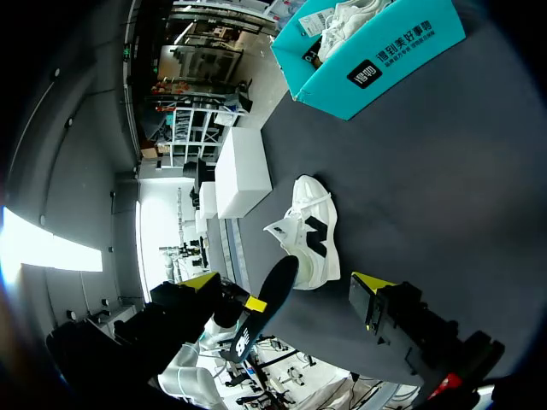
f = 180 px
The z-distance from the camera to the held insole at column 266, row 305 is 0.309 m.
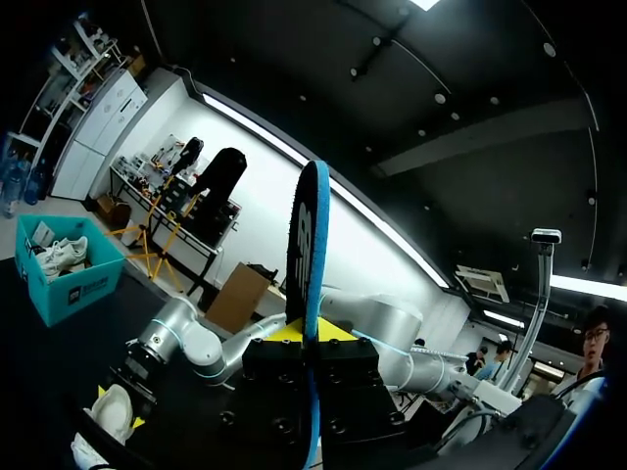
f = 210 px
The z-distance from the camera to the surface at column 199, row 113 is 2.762 m.
